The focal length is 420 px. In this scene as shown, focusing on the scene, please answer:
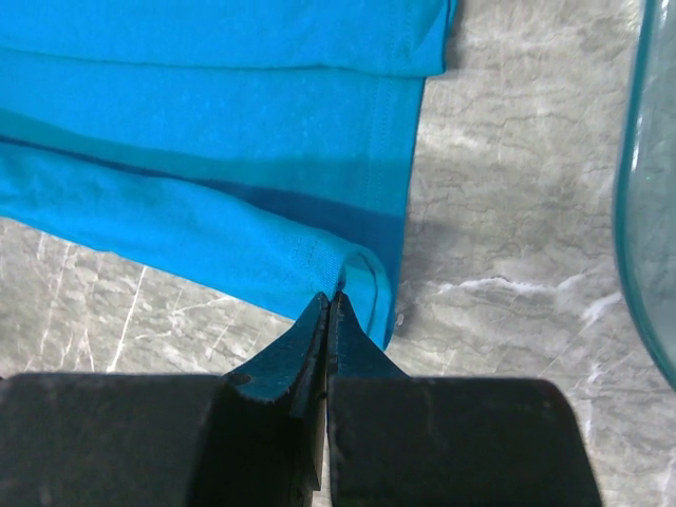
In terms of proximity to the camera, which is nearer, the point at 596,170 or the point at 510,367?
the point at 596,170

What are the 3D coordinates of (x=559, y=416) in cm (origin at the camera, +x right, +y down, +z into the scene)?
(1.6, 1.3, 3.2)

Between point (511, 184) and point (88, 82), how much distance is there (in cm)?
25.7

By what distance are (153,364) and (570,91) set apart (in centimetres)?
33.2

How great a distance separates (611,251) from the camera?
0.166 m

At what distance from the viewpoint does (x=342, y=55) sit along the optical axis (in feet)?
0.594

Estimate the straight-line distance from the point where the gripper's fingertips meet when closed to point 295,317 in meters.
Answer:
0.101

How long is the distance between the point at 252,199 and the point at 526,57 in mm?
149

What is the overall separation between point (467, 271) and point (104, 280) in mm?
278

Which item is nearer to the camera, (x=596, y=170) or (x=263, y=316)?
(x=596, y=170)

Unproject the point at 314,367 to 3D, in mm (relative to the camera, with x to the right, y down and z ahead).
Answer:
(-6, 24, 84)

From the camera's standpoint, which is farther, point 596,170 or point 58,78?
point 58,78

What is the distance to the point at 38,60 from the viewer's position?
0.269m

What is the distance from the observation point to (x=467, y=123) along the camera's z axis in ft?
0.569

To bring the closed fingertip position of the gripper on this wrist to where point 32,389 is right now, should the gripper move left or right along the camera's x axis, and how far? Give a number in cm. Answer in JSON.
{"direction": "left", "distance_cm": 2.0}

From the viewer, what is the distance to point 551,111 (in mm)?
159

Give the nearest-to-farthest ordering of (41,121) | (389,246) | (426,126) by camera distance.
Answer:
(426,126)
(389,246)
(41,121)

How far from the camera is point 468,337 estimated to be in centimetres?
20.5

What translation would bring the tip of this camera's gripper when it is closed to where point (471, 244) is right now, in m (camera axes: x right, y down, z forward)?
(0.062, -0.022, 0.040)

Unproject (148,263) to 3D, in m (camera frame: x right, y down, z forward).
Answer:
(-0.135, 0.008, 0.282)

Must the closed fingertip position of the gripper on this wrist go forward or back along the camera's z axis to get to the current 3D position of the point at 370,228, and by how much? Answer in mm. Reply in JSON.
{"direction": "forward", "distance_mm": 56}

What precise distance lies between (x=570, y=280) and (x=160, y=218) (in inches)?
8.83

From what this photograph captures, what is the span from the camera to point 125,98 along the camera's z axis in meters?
0.248

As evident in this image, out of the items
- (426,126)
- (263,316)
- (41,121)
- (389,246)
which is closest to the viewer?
(426,126)

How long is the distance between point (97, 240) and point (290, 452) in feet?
0.964

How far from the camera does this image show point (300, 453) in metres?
0.062

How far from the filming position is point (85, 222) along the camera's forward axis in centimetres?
28.2
